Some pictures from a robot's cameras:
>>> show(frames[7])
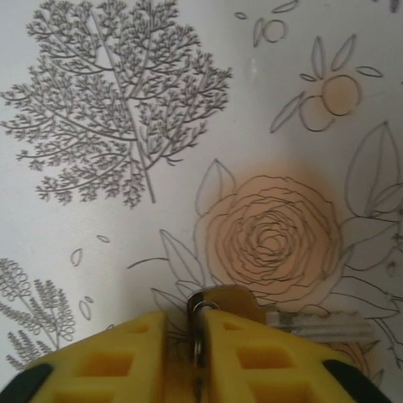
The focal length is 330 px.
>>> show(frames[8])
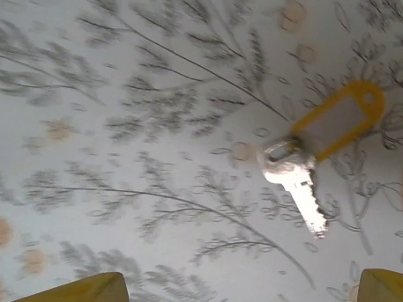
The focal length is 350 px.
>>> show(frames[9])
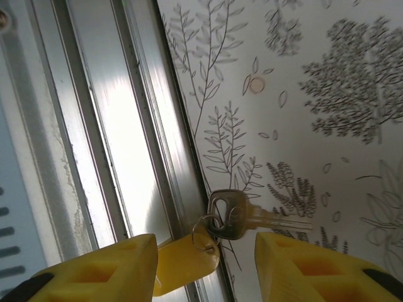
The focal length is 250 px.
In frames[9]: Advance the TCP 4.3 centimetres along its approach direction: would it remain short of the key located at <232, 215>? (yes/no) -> no
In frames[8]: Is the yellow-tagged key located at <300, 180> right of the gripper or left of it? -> right
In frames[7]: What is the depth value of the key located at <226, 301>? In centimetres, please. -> roughly 9.4 centimetres
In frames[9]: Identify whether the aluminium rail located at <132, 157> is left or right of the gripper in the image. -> left
